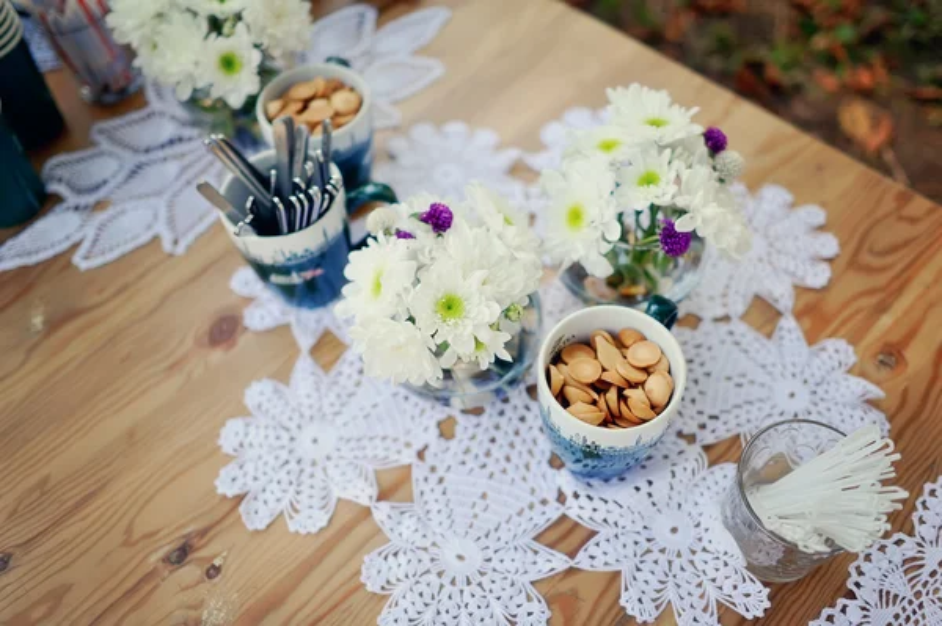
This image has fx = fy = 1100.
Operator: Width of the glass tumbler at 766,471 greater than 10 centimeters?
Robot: Nope
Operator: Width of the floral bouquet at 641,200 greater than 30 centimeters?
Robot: Nope
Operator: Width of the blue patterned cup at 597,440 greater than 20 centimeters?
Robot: Nope
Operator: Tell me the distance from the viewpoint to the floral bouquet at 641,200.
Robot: Approximately 65.4 centimeters.
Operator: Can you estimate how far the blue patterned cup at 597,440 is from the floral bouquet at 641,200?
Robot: The distance is about 14.6 centimeters.
